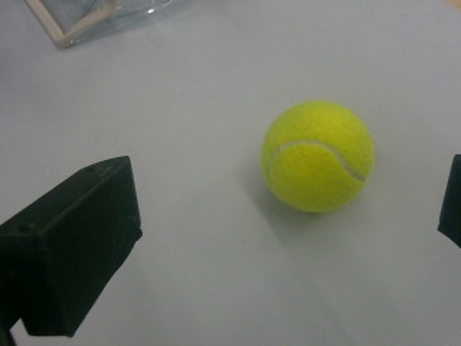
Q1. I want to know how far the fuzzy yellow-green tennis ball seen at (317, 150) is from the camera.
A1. Estimated at 16.1 cm.

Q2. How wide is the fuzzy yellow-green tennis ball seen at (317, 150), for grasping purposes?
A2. Around 6.2 cm across.

